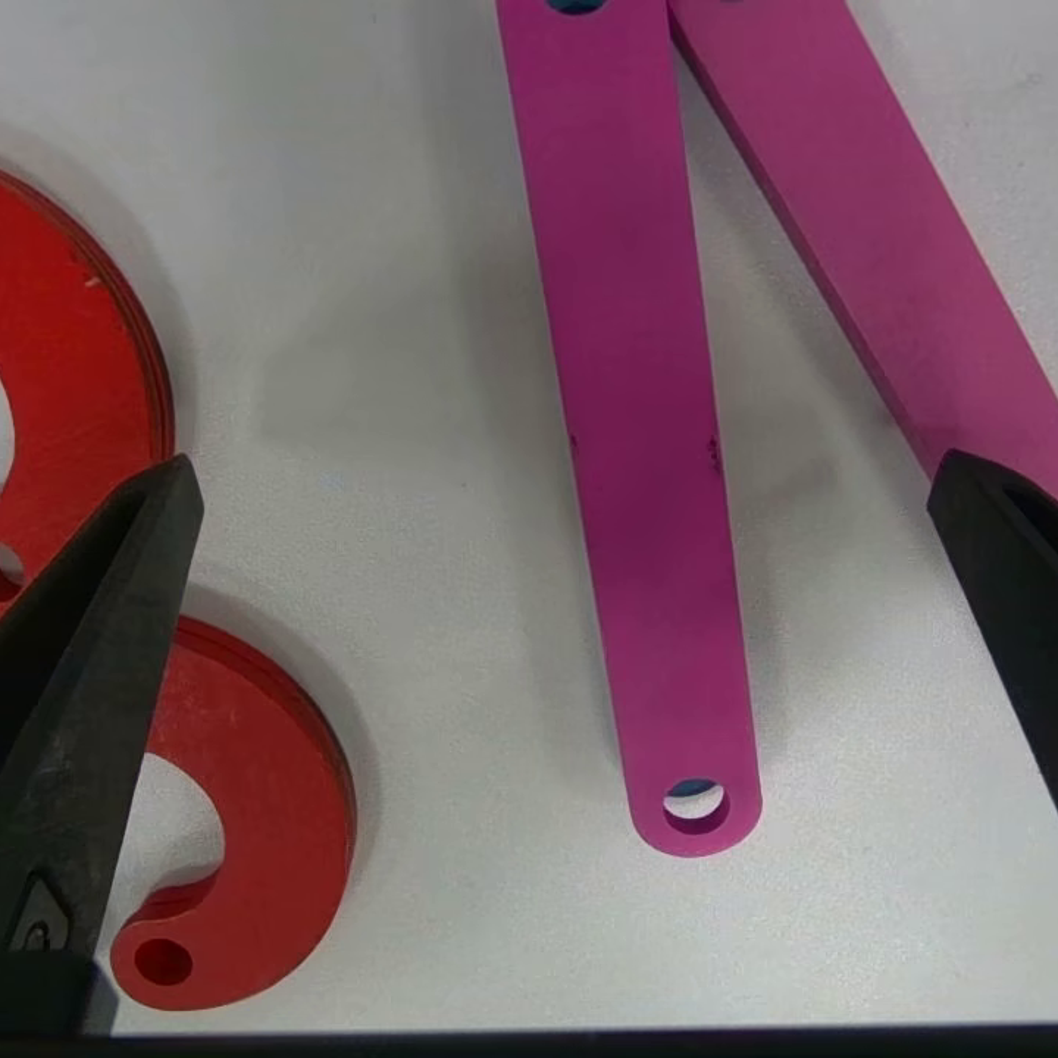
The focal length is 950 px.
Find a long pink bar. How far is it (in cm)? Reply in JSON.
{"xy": [589, 60], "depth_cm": 11.2}
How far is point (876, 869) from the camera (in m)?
0.155
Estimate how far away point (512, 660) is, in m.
0.146
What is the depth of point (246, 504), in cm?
14.1
